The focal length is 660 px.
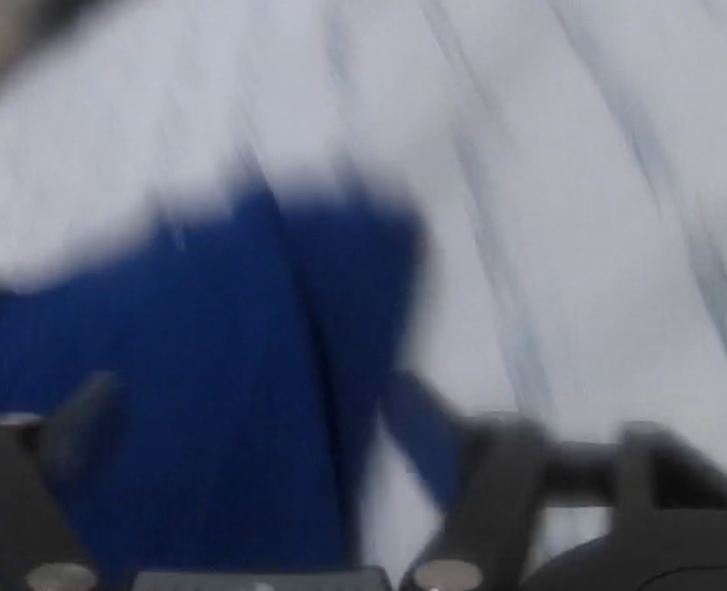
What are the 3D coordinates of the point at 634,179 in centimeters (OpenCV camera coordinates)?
(10.1, -4.0, 22.6)

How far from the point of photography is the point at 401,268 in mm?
254

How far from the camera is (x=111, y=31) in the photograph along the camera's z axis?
64.0 cm

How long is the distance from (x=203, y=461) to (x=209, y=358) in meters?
0.053

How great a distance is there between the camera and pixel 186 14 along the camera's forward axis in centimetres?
54.1

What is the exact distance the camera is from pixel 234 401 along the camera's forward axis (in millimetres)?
249

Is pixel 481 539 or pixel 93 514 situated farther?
pixel 93 514

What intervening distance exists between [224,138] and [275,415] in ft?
0.675

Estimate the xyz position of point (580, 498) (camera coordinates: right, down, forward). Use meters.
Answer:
(0.029, 0.027, 0.081)

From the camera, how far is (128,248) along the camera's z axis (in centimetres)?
36.1

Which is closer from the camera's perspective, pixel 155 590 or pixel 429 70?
pixel 155 590

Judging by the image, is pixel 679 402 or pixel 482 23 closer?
pixel 679 402

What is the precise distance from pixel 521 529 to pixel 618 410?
130mm

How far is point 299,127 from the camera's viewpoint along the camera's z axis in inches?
13.72

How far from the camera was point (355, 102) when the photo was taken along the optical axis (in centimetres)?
33.6

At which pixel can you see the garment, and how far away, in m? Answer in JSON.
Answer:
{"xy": [194, 347], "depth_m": 0.281}

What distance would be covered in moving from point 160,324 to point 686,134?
0.246 metres

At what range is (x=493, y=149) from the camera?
0.882 feet
